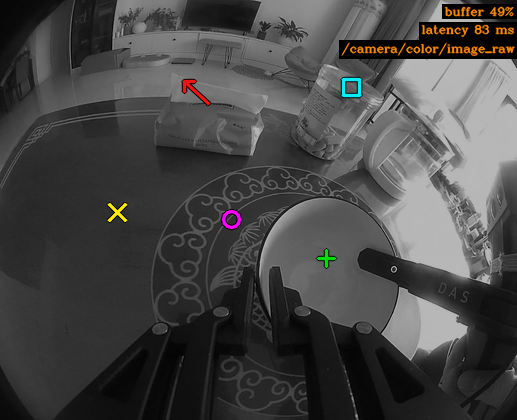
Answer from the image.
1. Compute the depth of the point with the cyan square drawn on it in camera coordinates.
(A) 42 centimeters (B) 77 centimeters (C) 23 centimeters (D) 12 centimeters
C
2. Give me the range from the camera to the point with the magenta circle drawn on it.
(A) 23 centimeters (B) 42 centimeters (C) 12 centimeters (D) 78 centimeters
A
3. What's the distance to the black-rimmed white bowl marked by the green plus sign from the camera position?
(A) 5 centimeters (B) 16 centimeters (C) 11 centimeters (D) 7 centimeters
B
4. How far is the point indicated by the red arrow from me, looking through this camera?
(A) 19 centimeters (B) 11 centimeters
A
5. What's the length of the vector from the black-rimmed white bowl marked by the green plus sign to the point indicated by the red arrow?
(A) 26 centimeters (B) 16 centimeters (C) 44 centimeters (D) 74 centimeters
A
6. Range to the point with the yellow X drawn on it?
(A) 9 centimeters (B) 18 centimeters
B
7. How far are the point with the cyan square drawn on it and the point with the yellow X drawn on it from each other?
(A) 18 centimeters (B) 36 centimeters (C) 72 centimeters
B
